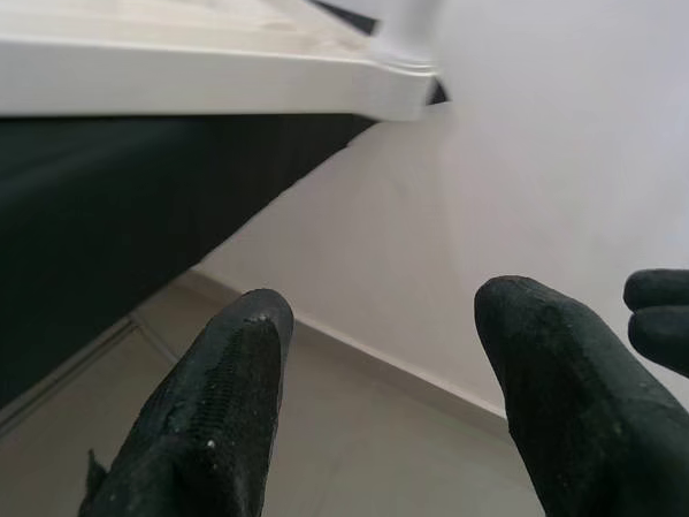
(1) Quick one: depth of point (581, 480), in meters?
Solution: Approximately 0.062 m.
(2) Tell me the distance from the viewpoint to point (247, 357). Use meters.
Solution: Depth: 0.072 m.
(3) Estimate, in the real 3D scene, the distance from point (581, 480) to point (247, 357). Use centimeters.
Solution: Around 4.9 cm, point to point.
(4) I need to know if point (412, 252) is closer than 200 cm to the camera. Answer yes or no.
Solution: yes
